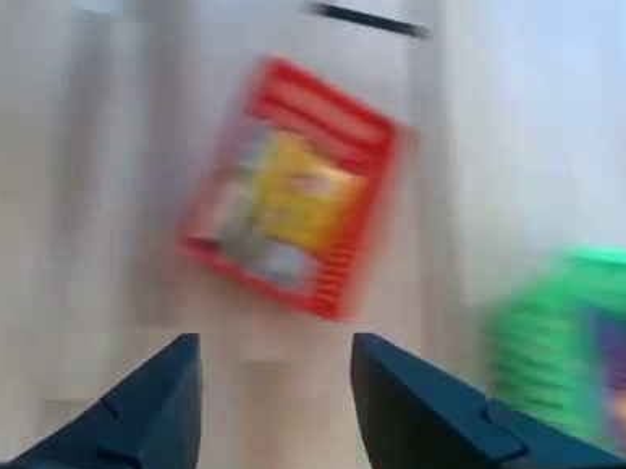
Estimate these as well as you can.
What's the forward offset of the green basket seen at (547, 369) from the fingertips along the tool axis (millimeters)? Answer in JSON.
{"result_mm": 238}
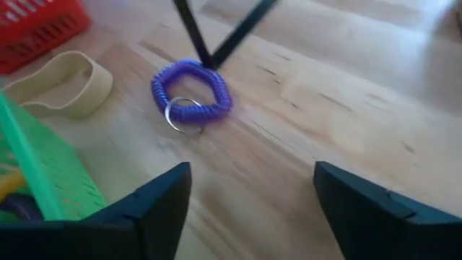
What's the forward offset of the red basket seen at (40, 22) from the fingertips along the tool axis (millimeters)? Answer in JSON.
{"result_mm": 98}
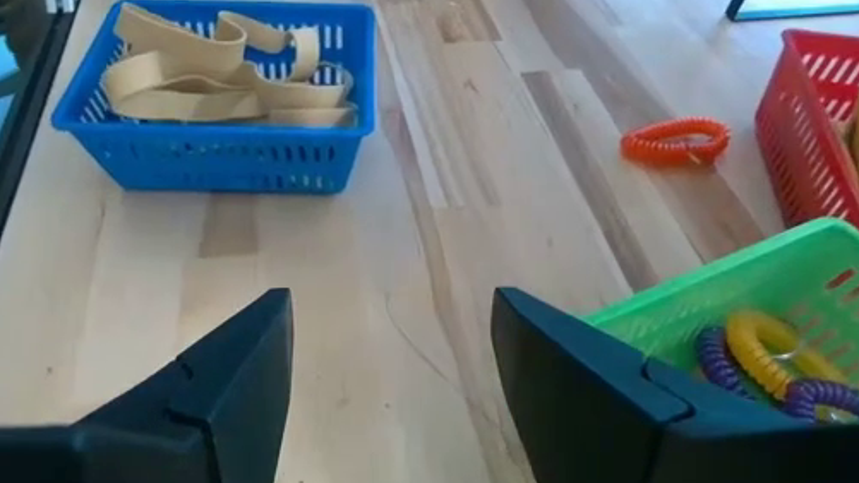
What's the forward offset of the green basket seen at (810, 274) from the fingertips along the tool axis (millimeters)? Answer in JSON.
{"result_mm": 117}
